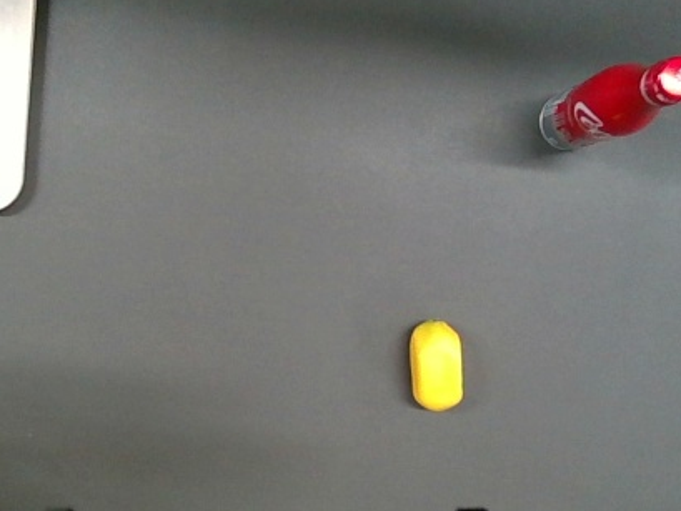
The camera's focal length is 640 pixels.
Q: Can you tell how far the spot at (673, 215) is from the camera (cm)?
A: Its depth is about 60.8 cm.
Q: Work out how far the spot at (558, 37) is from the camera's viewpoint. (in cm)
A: 59.5 cm.
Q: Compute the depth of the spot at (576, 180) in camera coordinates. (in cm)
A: Approximately 60.3 cm.
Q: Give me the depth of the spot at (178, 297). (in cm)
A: Close to 59.3 cm.
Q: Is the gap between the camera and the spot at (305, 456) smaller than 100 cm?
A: Yes.
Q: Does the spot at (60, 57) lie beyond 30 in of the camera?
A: No.
